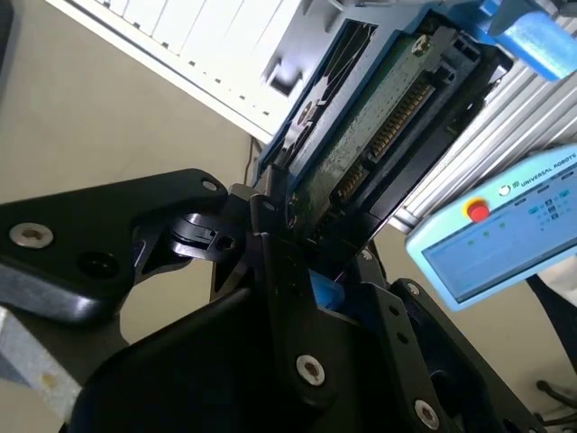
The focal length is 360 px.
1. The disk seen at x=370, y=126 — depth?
10.7 cm
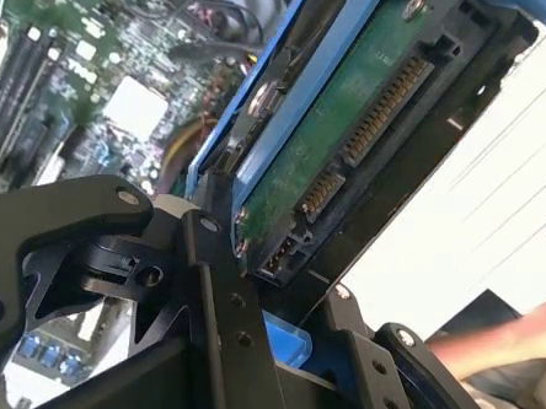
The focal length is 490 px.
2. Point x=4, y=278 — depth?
6.5 cm
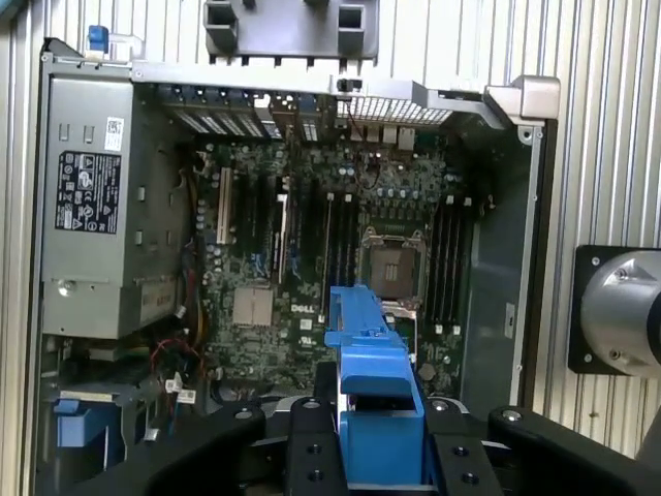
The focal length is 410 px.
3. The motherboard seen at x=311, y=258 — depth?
47.2 cm
